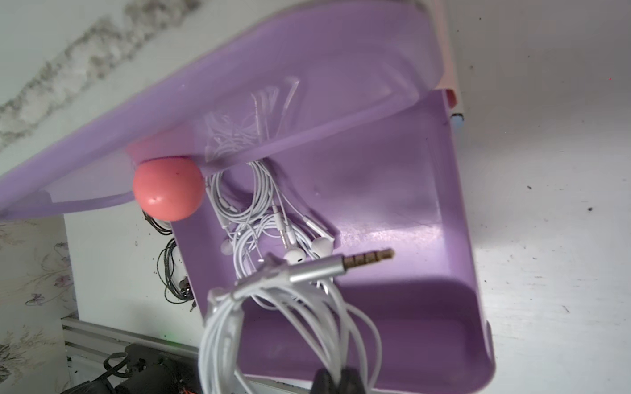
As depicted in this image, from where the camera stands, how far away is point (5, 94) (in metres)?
0.09

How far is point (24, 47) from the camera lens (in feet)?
0.27

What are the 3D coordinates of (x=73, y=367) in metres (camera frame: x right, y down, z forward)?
(-0.455, 0.302, 0.575)

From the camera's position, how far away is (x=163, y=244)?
42.5 cm

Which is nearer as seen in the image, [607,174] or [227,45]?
[227,45]

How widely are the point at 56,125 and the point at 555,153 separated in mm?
269

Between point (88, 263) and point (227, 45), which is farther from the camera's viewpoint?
point (88, 263)

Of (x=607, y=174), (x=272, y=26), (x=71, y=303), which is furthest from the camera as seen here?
(x=71, y=303)

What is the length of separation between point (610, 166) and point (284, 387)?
36.0 centimetres

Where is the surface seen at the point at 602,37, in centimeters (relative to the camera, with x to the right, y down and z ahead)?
(18.9, -9.8, 19.3)

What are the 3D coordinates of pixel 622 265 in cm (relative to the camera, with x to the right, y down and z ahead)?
(21.0, 4.4, 19.2)

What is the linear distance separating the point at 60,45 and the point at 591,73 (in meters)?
0.28

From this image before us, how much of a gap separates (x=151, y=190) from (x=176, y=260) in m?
0.33

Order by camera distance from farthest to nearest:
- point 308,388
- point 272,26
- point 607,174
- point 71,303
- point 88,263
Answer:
point 71,303 → point 88,263 → point 308,388 → point 607,174 → point 272,26

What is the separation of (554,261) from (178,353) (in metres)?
0.46

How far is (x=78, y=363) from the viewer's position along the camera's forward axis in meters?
0.56

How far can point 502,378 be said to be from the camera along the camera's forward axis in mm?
232

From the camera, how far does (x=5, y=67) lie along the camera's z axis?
8.9 centimetres

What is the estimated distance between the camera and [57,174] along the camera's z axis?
95 millimetres

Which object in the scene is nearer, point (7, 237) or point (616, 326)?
point (616, 326)

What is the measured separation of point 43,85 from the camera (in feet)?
0.26

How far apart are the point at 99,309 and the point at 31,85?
565 mm

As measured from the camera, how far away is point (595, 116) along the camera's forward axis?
19.6 cm
